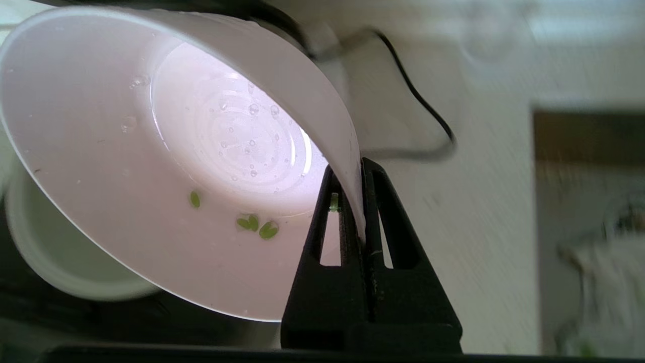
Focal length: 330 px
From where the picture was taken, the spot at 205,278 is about 15.0 cm away.
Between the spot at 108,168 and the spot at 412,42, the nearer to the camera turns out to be the spot at 108,168.
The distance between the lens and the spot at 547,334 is 36.7 cm.
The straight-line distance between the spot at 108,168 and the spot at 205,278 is 6.3 cm.
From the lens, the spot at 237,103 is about 14.1 cm away.
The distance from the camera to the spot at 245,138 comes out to 15.1 cm.
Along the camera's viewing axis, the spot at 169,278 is 14.5 cm out.
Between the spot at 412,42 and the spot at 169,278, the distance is 46.5 cm.
